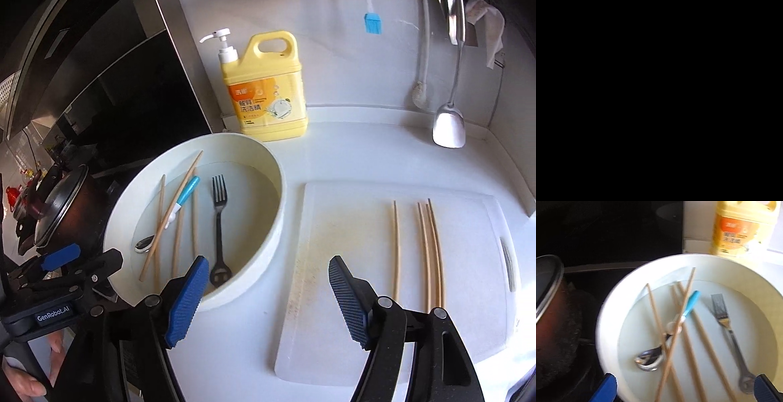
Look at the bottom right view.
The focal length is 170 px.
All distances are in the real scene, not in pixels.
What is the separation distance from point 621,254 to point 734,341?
32.6cm

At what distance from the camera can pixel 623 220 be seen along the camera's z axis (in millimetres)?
346

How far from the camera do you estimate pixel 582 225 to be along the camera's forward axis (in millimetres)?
361

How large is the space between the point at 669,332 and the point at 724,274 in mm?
158

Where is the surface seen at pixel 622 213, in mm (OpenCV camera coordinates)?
(-86, -193, 332)

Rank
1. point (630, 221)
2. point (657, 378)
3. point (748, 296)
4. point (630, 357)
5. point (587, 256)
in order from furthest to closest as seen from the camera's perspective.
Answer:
point (587, 256), point (630, 221), point (748, 296), point (630, 357), point (657, 378)

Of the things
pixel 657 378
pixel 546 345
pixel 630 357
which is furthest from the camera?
pixel 630 357

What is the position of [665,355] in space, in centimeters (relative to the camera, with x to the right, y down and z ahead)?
(0.8, 7.3, 22.4)

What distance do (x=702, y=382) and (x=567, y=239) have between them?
0.452 metres

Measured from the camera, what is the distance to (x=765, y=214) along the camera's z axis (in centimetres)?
27.3

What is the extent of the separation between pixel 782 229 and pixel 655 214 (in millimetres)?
338

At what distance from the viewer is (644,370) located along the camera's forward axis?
217 mm

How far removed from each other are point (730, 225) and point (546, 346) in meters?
0.368

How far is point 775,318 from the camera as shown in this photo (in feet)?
0.800

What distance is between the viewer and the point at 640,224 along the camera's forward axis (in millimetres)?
350

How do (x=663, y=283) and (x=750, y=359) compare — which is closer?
(x=750, y=359)

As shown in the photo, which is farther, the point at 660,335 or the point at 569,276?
the point at 569,276

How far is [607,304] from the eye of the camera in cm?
23.5

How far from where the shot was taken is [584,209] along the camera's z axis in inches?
12.95

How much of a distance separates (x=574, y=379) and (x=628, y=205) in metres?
0.330

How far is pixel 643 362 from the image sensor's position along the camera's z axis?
0.728 ft

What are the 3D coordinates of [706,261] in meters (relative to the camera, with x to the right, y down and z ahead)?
(0.085, -0.075, 0.307)
